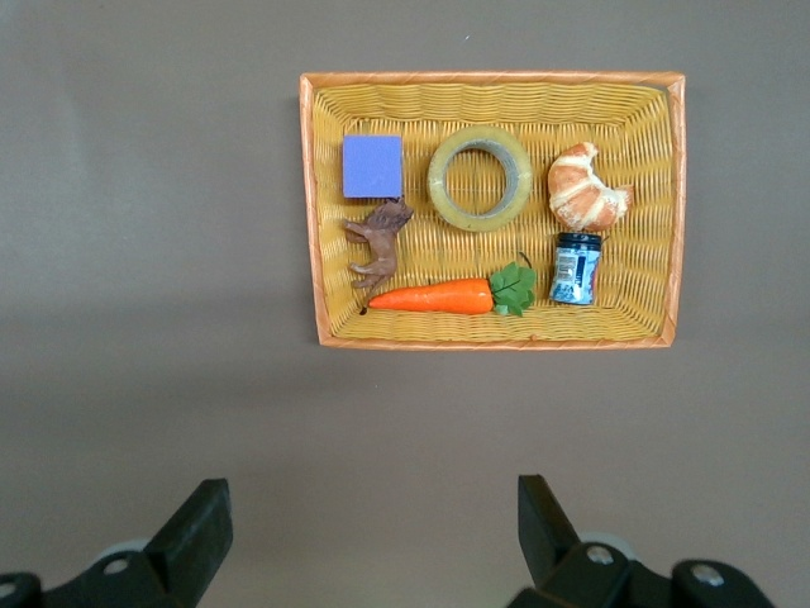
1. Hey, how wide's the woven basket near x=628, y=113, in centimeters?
Close to 39.1 centimeters.
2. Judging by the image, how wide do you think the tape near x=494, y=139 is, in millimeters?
Probably around 109 millimeters.
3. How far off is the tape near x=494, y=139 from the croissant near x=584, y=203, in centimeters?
11.7 centimeters
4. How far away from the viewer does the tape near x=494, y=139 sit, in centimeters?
Roughly 50.8 centimeters from the viewpoint.
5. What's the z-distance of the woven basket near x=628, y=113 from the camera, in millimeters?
Looks like 527 millimeters.
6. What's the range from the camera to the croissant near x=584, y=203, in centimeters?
About 52.0 centimeters.
